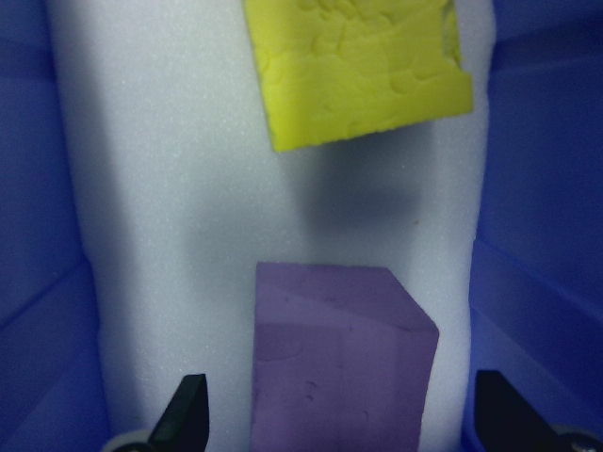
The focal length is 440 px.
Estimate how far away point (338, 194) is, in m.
0.19
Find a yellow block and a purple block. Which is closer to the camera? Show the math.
Yellow block: at (363, 71), depth ~ 11.8 cm
Purple block: at (339, 368), depth ~ 14.2 cm
Depths: 11.8 < 14.2
Closer to the camera: yellow block
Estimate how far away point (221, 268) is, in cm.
19.2
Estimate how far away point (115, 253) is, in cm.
18.6
